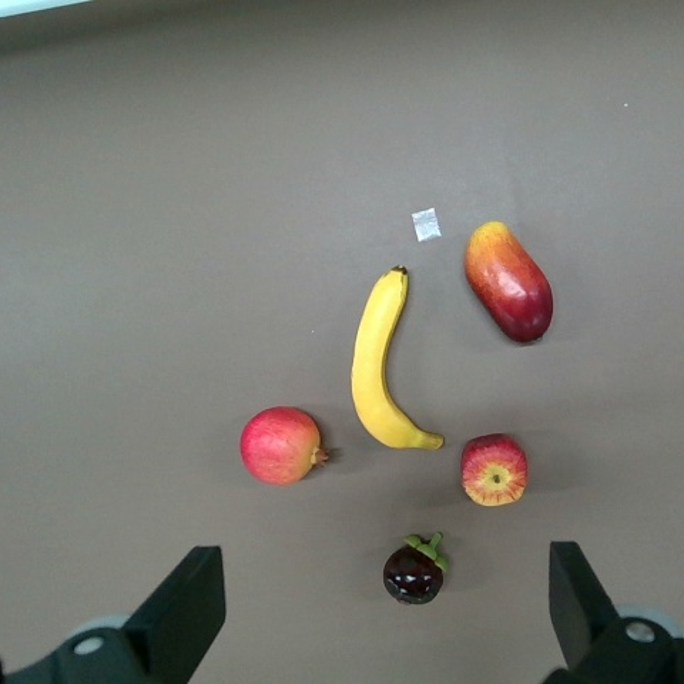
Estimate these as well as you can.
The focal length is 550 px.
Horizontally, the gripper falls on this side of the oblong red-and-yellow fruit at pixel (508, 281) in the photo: left
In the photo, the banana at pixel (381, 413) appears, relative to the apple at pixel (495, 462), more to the left.
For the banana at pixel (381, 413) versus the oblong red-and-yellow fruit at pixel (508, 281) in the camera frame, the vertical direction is down.
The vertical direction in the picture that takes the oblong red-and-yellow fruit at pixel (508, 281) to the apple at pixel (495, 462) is down.
